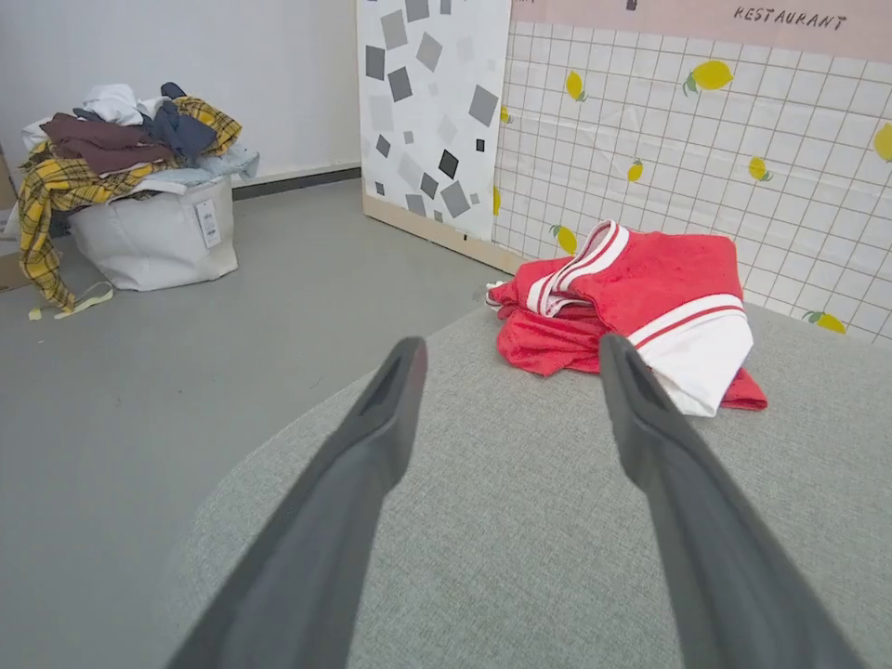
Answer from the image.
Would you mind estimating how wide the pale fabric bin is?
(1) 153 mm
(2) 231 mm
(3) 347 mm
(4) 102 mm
(2) 231 mm
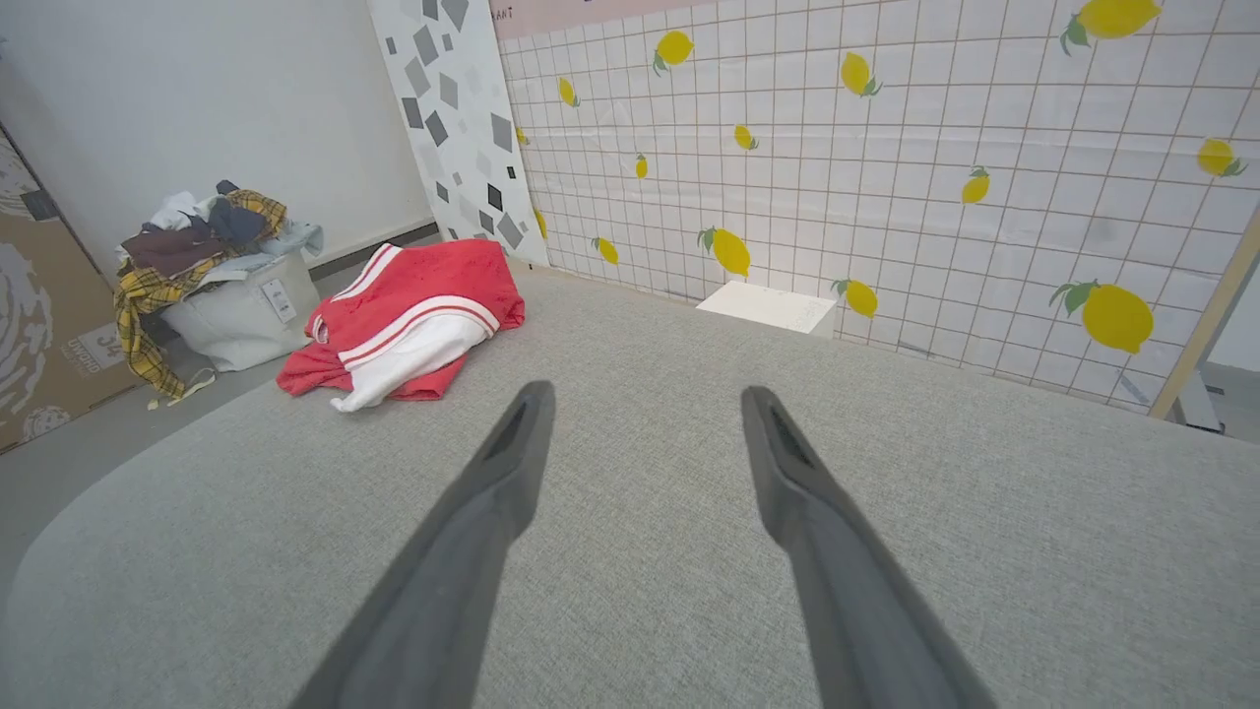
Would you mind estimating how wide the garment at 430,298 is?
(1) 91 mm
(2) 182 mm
(2) 182 mm
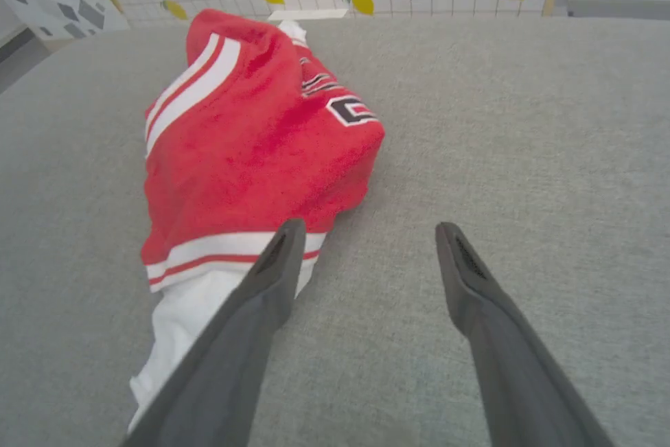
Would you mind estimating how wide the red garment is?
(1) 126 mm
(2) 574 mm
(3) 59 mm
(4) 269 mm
(1) 126 mm
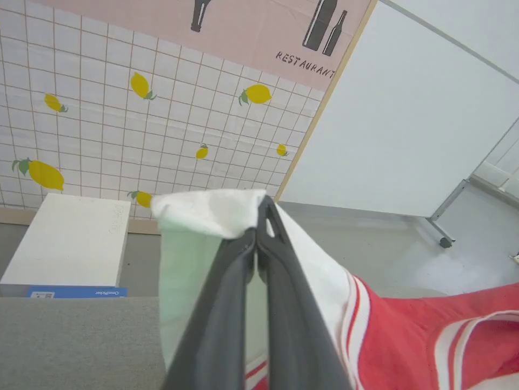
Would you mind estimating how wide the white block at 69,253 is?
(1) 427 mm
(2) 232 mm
(2) 232 mm
